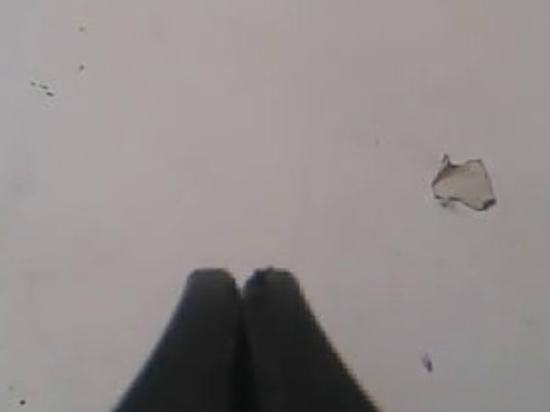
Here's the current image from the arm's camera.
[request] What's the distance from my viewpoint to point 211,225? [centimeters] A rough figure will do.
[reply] The camera is 29 centimeters from point 211,225.
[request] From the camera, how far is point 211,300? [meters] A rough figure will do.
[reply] I'd say 0.11 meters.
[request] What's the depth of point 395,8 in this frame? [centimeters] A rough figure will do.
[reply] I'd say 37 centimeters.
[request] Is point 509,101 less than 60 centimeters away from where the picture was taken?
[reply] Yes.
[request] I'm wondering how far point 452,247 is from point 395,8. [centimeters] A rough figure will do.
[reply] Straight line: 11 centimeters.
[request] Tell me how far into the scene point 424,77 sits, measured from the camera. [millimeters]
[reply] Close to 350 millimeters.
